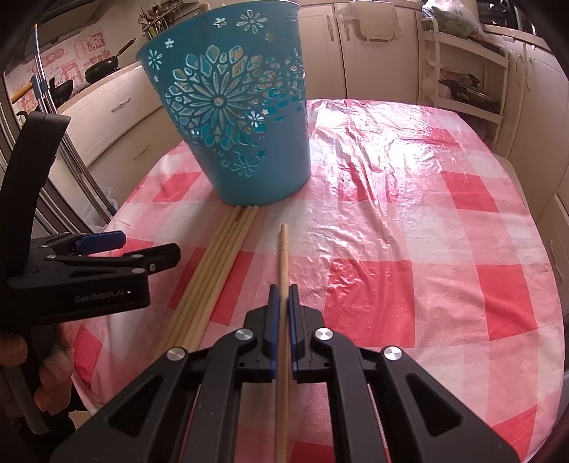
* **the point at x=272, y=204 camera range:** 19 centimeters
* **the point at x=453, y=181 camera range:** 16 centimeters
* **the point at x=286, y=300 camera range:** 12 centimeters
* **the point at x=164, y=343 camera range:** 12 centimeters
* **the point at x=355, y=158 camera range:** 21 centimeters
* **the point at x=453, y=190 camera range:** 16 centimeters
